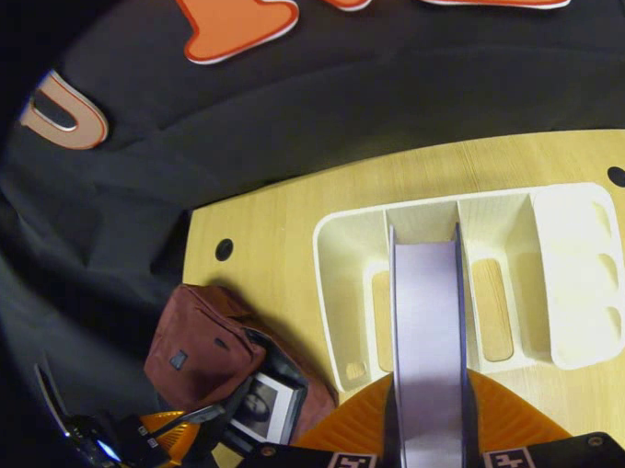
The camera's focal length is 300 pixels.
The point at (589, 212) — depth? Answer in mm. 215 mm
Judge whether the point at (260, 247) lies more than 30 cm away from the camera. Yep
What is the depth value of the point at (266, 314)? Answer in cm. 55 cm
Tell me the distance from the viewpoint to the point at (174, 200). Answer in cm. 60 cm
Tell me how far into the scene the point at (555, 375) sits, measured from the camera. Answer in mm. 275 mm
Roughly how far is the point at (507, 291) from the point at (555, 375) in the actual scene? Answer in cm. 17 cm
